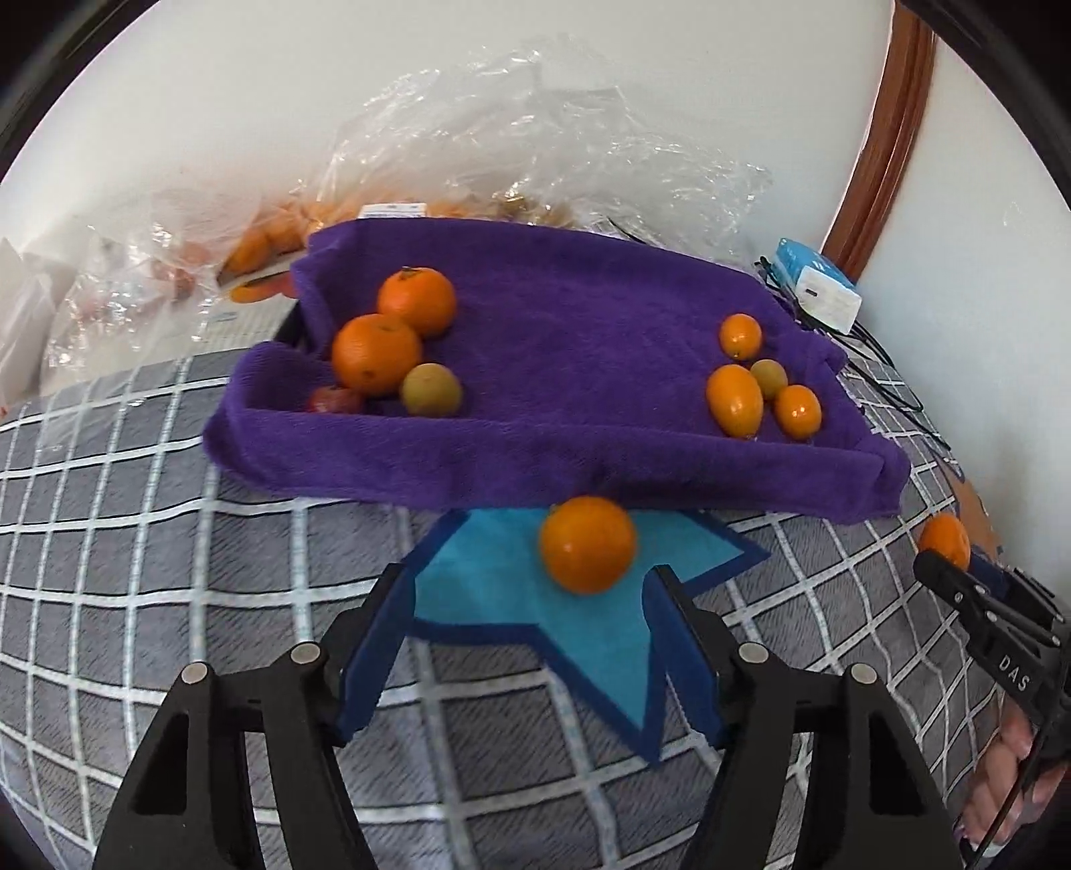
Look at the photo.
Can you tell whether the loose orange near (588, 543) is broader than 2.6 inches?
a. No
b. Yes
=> a. No
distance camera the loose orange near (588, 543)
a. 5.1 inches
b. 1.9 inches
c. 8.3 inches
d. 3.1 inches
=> a. 5.1 inches
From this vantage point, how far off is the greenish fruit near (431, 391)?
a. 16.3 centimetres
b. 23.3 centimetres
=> a. 16.3 centimetres
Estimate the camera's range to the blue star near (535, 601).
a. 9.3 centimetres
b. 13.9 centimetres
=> b. 13.9 centimetres
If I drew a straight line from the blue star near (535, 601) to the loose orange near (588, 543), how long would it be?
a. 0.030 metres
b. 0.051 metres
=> a. 0.030 metres
